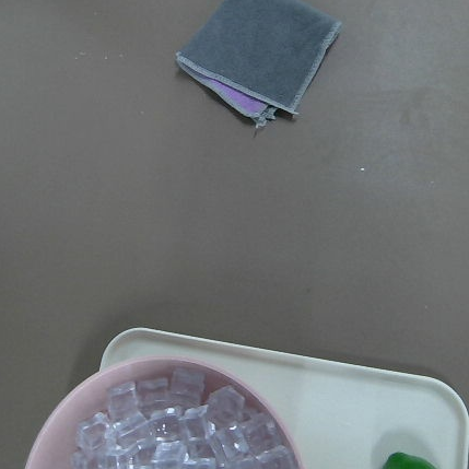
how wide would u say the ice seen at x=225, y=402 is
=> 2.7cm
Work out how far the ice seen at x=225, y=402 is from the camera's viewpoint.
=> 37.6cm
